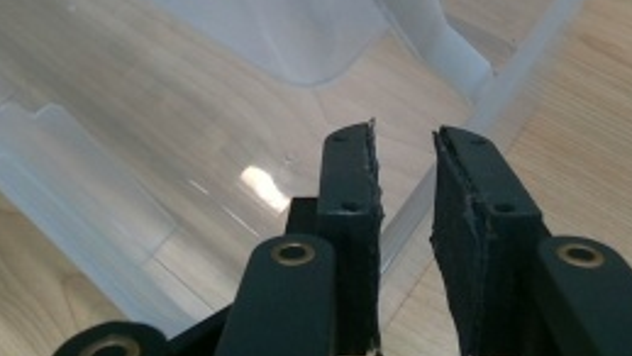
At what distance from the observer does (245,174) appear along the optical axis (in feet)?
0.770

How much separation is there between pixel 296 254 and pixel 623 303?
0.136ft

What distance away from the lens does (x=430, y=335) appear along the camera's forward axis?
19.4 cm

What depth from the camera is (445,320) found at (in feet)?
0.643

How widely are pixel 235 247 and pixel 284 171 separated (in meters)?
0.038

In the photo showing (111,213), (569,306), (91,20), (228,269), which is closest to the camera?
(569,306)

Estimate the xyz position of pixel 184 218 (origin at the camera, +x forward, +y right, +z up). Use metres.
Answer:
(0.229, -0.055, -0.016)

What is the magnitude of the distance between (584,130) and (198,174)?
169 mm

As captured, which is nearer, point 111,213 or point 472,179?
point 472,179

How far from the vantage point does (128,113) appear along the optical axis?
25.9 cm

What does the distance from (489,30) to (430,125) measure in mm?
63

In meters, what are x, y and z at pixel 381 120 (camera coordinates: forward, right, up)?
(0.237, 0.030, 0.026)

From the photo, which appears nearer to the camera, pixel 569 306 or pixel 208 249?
pixel 569 306

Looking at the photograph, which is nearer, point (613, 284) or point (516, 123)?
point (613, 284)

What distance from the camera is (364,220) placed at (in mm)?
78

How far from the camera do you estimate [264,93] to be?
0.252 metres

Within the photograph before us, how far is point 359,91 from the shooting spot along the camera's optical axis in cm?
24.5

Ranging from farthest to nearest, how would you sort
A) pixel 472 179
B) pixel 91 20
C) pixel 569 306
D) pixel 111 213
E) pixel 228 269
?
pixel 91 20
pixel 111 213
pixel 228 269
pixel 472 179
pixel 569 306

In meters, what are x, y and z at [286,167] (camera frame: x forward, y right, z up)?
(0.233, -0.012, 0.005)

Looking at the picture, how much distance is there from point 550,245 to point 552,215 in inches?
5.87

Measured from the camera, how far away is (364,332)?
83mm

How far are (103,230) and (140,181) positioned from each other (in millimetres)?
25

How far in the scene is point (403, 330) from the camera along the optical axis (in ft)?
0.643
